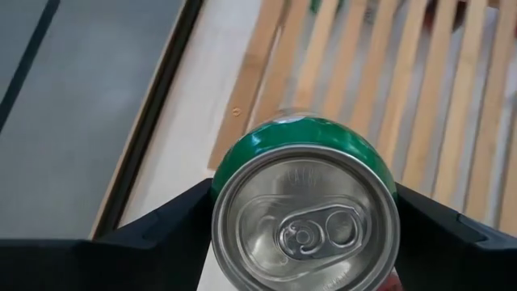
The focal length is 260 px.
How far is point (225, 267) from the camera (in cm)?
8.3
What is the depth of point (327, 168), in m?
0.080
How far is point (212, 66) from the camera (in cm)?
43.4
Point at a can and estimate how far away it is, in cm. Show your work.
Pixel: (305, 225)
Edge pixels: (216, 202), (394, 202)
Size in the image = 394 - 216 = 178 px
Real size: about 5.4 cm
Depth = focal length * real size / size in the image = 260 * 5.4 / 178 = 7.9 cm
